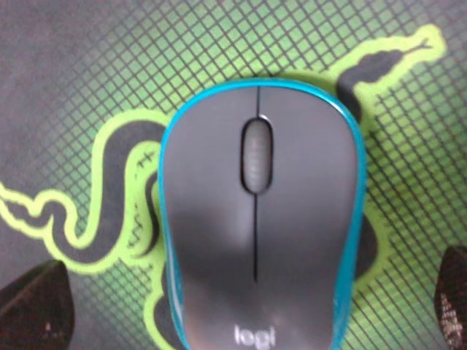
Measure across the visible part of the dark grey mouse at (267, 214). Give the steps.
Physical size ≈ 5.4 cm
Opposite edges: (161, 214), (361, 214)
Apparent size = 361 - 161 = 200 px
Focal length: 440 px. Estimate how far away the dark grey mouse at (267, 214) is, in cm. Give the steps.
Depth = focal length · physical size / apparent size = 440 · 5.4 / 200 = 11.9 cm
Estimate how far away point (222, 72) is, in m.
0.132
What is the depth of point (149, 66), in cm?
13.4
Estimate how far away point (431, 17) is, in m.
0.122
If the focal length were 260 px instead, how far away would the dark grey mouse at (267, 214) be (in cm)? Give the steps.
Depth = focal length · physical size / apparent size = 260 · 5.4 / 200 = 7.0 cm
